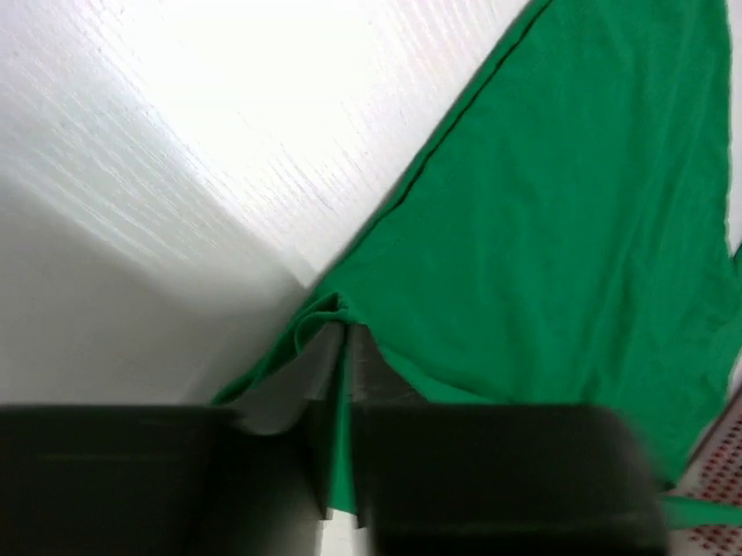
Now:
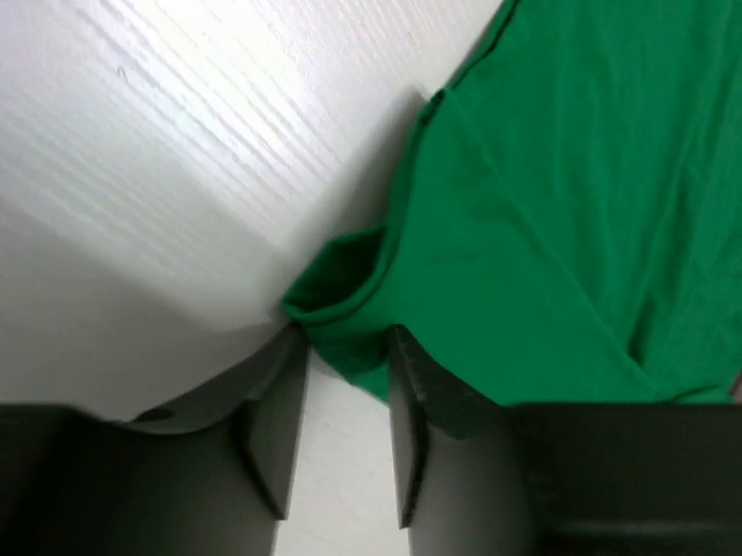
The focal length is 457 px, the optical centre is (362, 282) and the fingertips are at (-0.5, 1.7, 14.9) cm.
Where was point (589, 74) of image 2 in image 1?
[514, 199]
